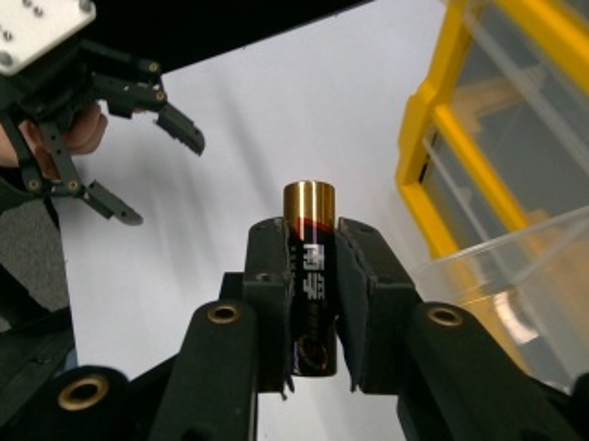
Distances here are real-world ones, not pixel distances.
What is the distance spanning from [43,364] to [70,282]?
0.379 feet

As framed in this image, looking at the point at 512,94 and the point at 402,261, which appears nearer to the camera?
the point at 512,94

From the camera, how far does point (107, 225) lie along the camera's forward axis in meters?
0.387

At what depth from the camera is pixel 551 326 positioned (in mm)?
222

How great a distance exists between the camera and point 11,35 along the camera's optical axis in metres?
0.203

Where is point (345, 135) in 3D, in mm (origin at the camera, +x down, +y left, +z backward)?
(-89, -52, -420)

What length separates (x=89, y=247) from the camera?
376 millimetres

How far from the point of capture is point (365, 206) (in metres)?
0.379

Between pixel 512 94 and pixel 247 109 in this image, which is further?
pixel 247 109

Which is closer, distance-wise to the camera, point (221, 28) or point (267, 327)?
point (267, 327)

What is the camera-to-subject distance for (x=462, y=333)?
65 mm

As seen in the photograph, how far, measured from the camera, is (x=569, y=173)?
0.191 metres

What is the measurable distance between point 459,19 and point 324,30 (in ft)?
1.026

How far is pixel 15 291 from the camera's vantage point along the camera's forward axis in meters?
0.553

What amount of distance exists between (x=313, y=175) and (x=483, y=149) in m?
0.176

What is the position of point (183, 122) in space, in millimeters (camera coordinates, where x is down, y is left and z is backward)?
(-70, 79, -278)

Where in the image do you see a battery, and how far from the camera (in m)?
(310,276), 0.096 m

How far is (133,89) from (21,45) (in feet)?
0.241
